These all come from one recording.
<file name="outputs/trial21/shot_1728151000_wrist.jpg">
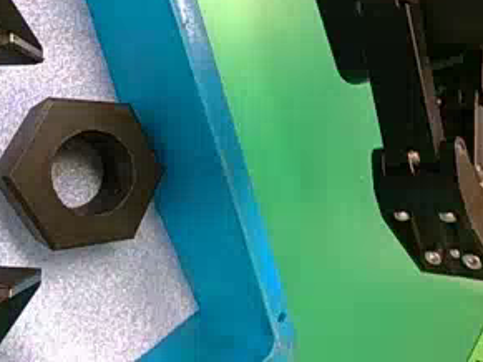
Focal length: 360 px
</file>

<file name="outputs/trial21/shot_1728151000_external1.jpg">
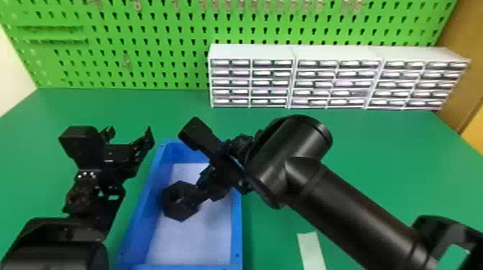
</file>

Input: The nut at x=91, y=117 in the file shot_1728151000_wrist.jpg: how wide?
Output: 94 millimetres.
